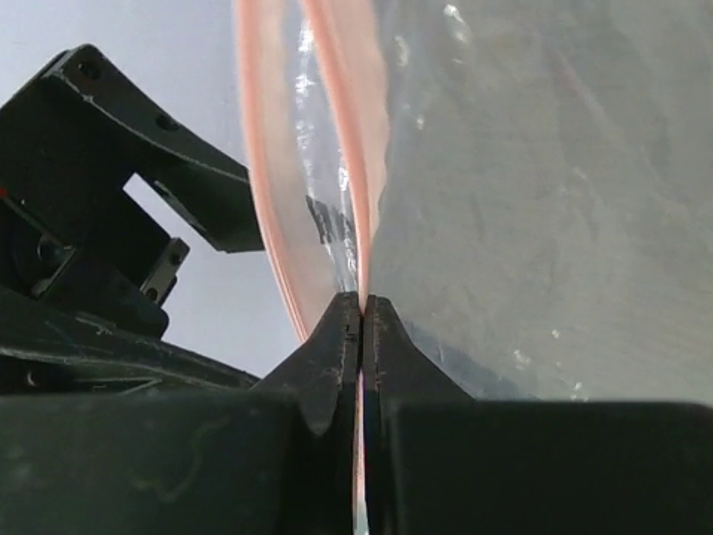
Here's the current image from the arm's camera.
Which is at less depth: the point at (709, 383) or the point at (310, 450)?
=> The point at (310, 450)
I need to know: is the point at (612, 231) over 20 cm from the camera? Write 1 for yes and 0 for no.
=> 1
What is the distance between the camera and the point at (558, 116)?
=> Approx. 47.0 cm
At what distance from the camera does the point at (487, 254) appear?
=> Approx. 56.1 cm
